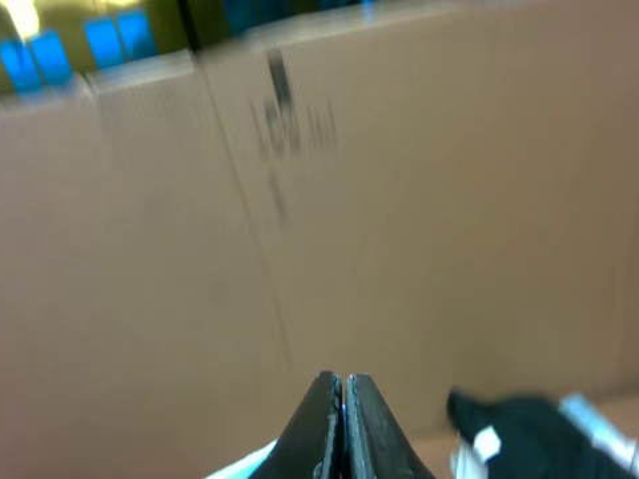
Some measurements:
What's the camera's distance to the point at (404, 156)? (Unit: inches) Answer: I'd estimate 24.2 in.
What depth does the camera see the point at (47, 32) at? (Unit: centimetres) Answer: Roughly 231.8 cm from the viewpoint.
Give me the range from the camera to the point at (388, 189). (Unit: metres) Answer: Its depth is about 0.633 m.
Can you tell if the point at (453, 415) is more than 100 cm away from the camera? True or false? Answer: False
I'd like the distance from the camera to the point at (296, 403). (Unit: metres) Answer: 0.798 m, roughly.
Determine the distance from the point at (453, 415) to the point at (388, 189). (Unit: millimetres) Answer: Looks like 362 mm.
